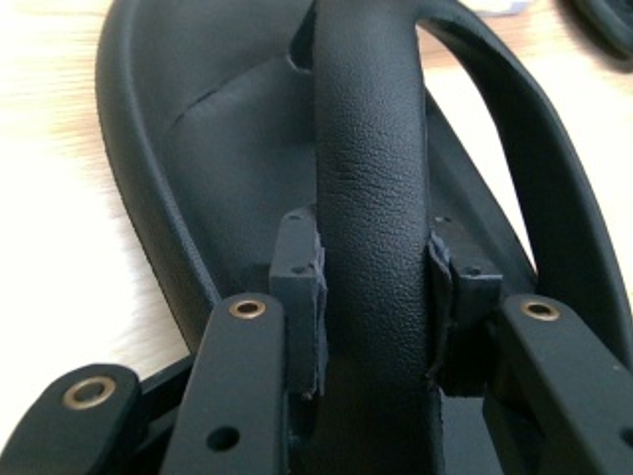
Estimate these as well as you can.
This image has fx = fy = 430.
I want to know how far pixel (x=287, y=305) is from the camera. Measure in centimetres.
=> 7.7 cm
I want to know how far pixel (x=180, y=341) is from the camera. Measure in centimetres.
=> 16.6 cm
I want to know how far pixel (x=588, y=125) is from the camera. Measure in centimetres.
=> 30.0 cm
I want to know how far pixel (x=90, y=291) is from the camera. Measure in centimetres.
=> 16.1 cm
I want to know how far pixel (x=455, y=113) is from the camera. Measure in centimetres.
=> 25.7 cm
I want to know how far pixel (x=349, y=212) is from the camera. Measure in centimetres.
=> 8.8 cm
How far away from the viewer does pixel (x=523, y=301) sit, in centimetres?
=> 7.5 cm
